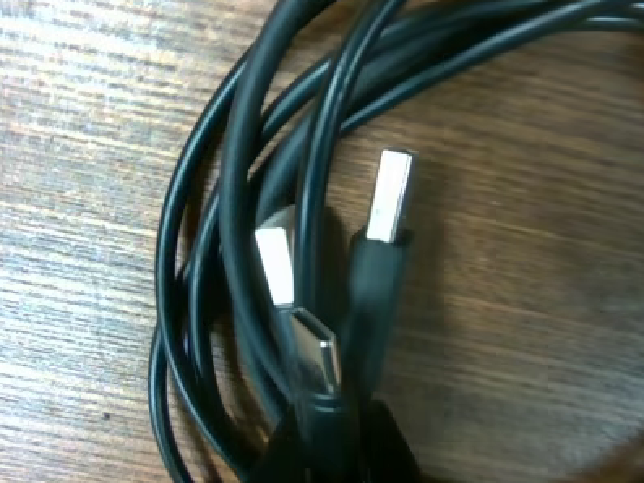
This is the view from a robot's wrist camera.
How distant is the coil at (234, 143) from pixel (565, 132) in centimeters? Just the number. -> 5.4
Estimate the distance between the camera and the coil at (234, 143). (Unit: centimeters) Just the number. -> 8.1
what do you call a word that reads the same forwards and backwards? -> A palindrome
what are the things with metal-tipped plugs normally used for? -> They're normally used to charge devices or transfer data between them.
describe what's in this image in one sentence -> A bundle of looped black cables with metal-tipped connectors lies on a brown wood-grain surface.
